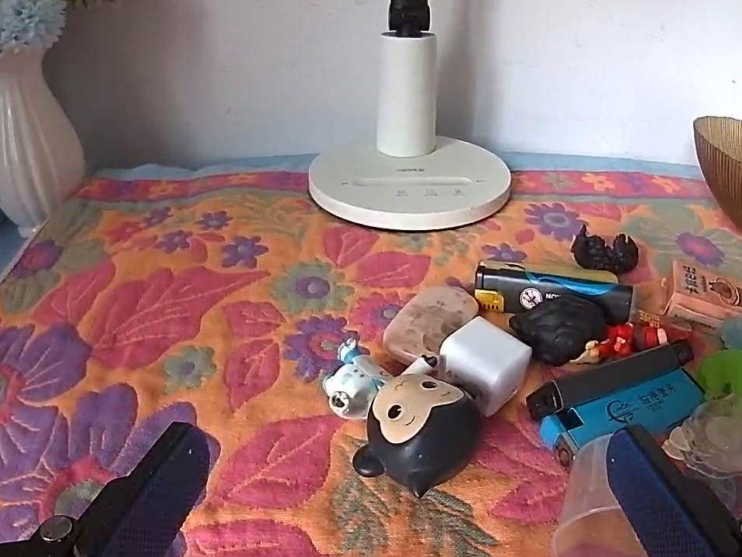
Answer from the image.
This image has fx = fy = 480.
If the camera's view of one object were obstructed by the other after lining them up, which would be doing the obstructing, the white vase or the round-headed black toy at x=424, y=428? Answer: the round-headed black toy
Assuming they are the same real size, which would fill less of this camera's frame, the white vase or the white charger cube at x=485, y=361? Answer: the white vase
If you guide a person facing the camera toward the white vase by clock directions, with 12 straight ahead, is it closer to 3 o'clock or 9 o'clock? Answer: 3 o'clock
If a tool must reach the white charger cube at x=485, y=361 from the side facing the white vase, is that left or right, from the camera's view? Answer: left
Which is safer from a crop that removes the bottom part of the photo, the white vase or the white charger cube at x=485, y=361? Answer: the white vase
